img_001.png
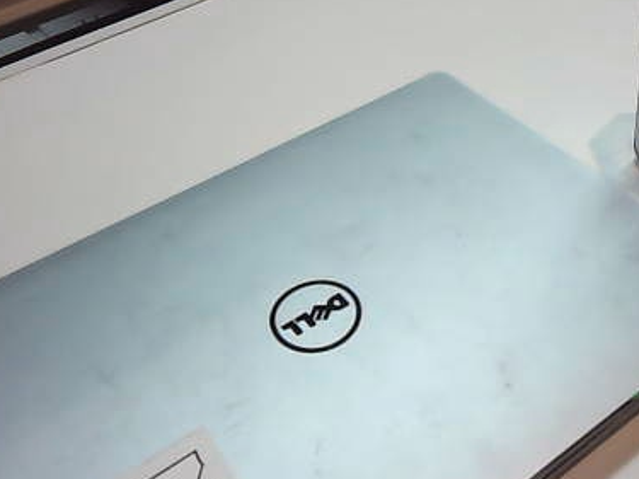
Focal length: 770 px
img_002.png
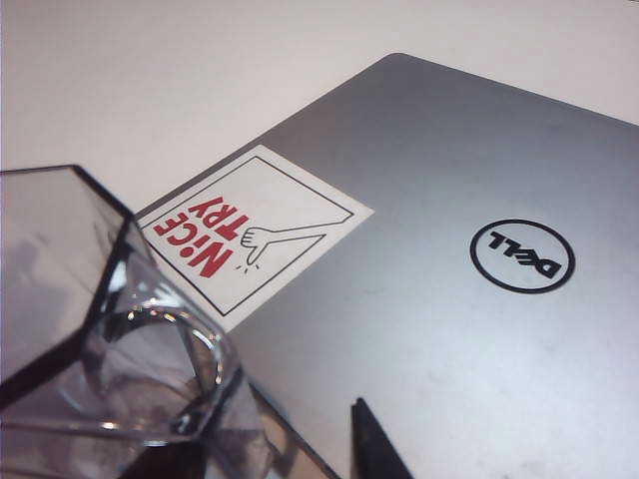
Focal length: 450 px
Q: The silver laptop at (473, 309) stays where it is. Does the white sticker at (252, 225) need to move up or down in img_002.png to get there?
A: Down
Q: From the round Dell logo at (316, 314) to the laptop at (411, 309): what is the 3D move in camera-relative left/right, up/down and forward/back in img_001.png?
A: Right by 4.2 centimeters, up by 0.2 centimeters, back by 0.1 centimeters
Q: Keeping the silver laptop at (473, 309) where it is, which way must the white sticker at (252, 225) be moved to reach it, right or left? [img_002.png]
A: Right
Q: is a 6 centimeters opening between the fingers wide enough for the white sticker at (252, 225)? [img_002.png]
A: No
